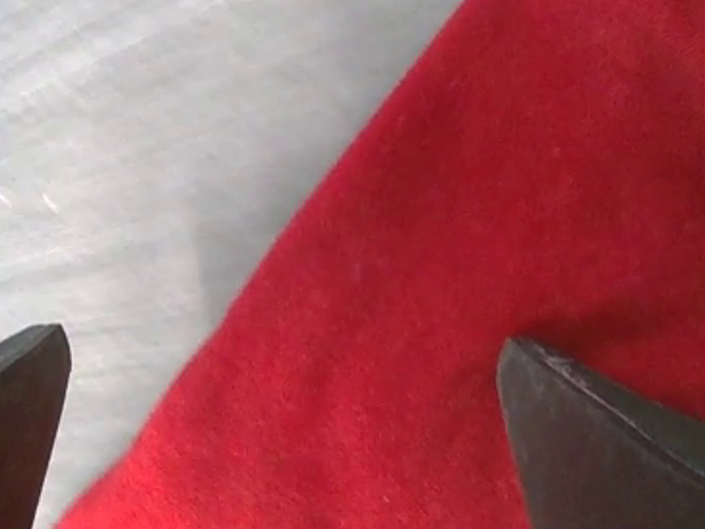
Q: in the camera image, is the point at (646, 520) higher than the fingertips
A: No.
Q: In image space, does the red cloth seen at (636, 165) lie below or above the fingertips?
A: The red cloth seen at (636, 165) appears above the fingertips in the picture.
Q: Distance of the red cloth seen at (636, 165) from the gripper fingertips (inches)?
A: My estimate: 2.9 inches.
